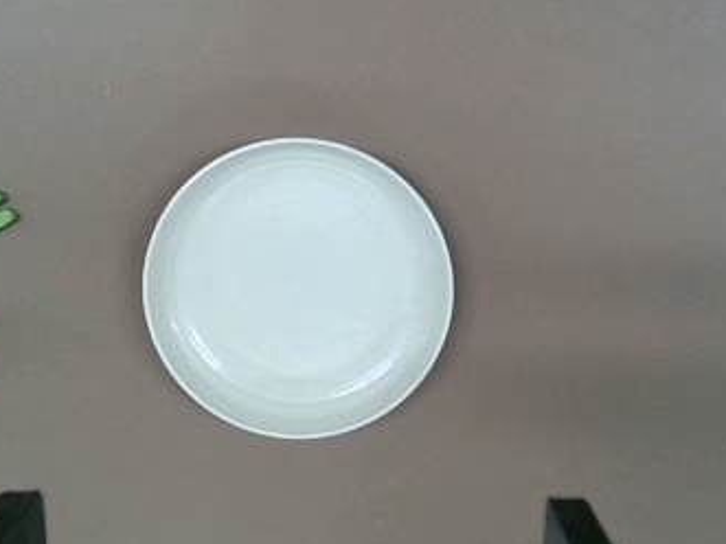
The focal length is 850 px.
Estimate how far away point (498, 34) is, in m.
0.538
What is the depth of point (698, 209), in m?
0.555
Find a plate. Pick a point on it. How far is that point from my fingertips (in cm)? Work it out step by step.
Where the fingertips would meet: pixel (302, 516), depth ≈ 16.4 cm
Plate: pixel (297, 268), depth ≈ 55.9 cm
Forward = object depth - fingertip depth = 55.9 - 16.4 = 39.5 cm
Right of the fingertips ≈ -2.9 cm
Down from the fingertips ≈ -2.0 cm
Straight-line distance = sqrt(forward^2 + right^2 + down^2) = sqrt(39.5^2 + (-2.9)^2 + (-2.0)^2) = 39.7 cm
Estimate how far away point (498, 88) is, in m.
0.544
